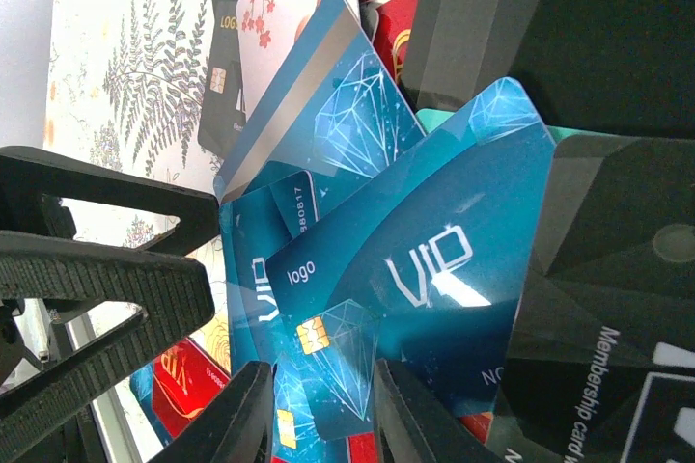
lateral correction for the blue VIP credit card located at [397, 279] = Right.
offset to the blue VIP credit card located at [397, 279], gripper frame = Right by 15mm, then up by 23mm, then forward by 8mm.
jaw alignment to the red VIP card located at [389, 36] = Right by 13mm, then up by 72mm.
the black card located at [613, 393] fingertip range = 55mm.
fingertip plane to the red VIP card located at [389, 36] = 35mm.
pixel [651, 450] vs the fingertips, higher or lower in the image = Lower.
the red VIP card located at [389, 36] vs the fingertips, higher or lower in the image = Higher.
